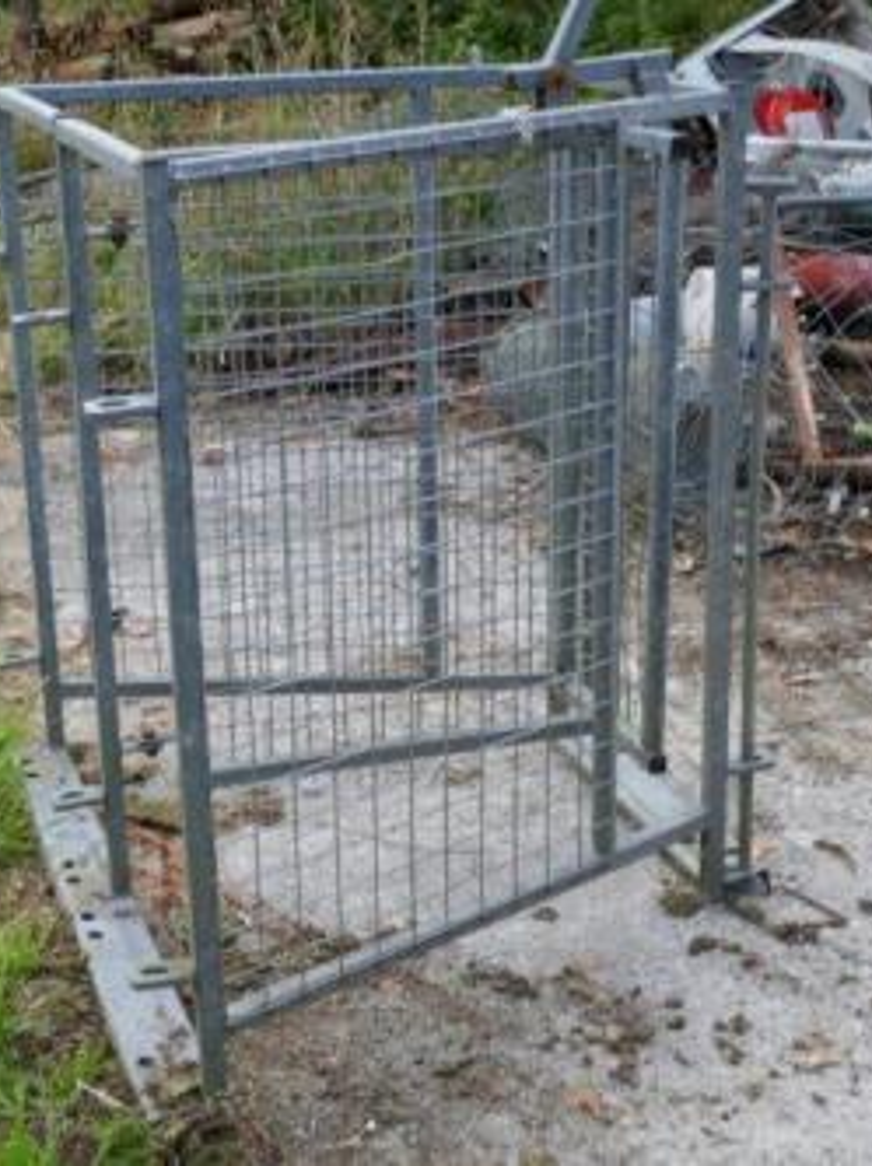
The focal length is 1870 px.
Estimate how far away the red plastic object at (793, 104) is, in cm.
732.6
